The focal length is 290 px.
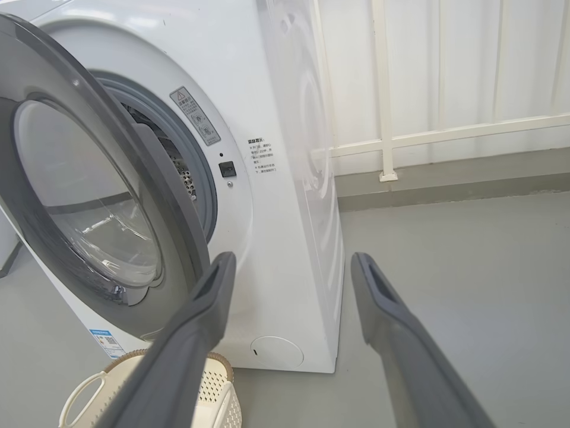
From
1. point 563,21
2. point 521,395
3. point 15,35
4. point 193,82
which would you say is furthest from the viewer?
point 563,21

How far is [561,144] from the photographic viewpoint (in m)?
0.960

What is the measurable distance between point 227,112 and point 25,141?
33.0cm

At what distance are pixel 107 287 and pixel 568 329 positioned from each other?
83.7cm

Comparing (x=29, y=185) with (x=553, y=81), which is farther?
(x=553, y=81)

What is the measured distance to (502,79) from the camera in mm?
882

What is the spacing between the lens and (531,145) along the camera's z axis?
98.3cm

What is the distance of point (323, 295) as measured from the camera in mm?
488

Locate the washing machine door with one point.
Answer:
(76, 184)

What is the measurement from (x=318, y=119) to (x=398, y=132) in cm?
56.6

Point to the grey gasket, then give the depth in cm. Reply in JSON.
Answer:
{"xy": [199, 178], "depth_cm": 41.5}

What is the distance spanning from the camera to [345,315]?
664 mm

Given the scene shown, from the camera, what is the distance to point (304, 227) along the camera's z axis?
40.1 cm

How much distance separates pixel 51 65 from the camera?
0.230 m

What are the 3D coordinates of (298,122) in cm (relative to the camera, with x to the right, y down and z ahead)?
(2.0, -13.0, 40.8)

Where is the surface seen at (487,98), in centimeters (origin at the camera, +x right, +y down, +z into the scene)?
(66.1, -37.8, 91.6)

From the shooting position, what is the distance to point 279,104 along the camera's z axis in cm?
33.4

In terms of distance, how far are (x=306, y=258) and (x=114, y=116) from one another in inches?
11.46

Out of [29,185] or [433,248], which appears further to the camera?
[433,248]
